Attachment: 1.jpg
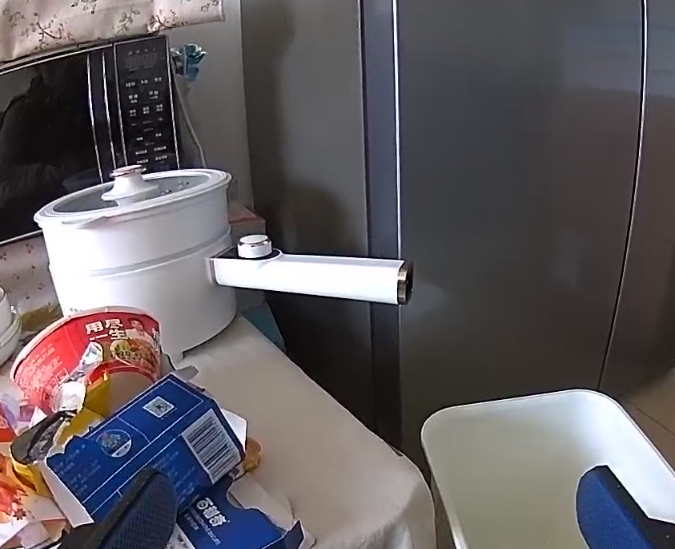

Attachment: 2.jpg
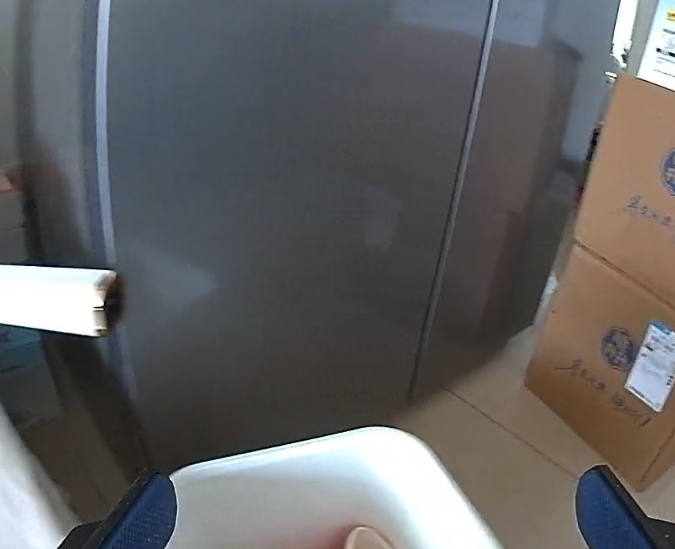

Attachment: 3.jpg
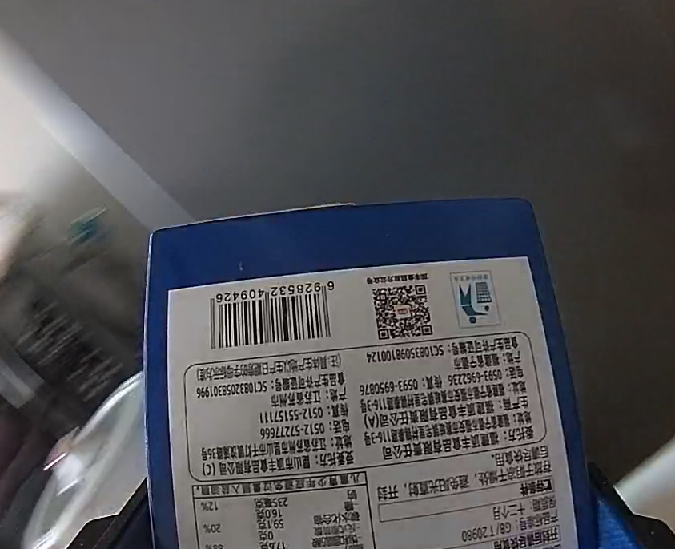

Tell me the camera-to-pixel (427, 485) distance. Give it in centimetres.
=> 8.6 centimeters
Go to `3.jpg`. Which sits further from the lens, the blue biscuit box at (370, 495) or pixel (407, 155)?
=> pixel (407, 155)
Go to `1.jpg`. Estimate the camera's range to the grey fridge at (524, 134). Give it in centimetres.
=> 51.5 centimeters
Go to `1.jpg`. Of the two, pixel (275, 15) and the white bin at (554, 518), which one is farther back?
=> pixel (275, 15)
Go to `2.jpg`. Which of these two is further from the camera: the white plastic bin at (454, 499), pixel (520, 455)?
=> pixel (520, 455)
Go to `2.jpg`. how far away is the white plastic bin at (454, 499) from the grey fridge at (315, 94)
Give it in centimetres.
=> 33.9 centimeters
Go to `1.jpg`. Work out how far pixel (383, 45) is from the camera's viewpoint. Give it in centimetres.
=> 44.5 centimeters
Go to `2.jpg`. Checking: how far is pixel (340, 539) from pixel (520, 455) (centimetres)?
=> 41.0 centimeters
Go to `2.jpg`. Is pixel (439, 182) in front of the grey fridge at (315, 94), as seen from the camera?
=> no
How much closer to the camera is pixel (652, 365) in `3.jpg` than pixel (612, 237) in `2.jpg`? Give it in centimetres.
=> 29.2 centimeters
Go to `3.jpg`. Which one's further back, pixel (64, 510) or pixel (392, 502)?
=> pixel (64, 510)
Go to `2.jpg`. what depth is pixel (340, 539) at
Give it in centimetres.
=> 44.2 centimeters
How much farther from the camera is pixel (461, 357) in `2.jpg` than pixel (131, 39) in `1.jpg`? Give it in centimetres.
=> 22.4 centimeters
